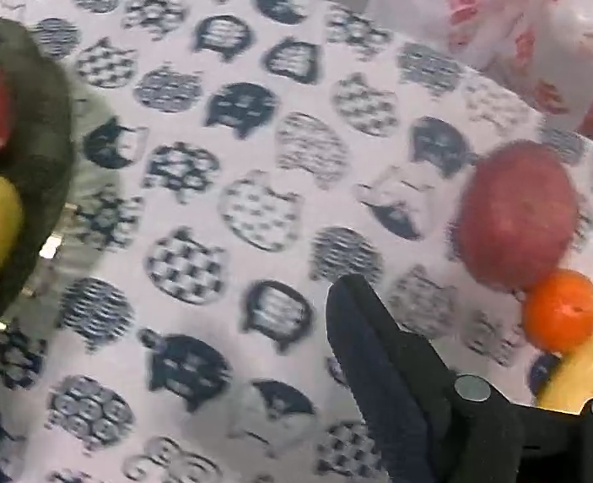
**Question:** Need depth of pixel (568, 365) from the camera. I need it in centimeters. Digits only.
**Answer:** 27.6

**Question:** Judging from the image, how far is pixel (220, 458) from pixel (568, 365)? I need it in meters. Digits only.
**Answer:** 0.202

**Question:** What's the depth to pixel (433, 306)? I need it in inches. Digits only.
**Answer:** 11.3

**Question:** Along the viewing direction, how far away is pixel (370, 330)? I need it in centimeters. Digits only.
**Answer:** 10.1

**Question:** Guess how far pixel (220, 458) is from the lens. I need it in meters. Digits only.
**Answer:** 0.242

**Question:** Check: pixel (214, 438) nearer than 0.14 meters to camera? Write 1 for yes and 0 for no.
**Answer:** 0

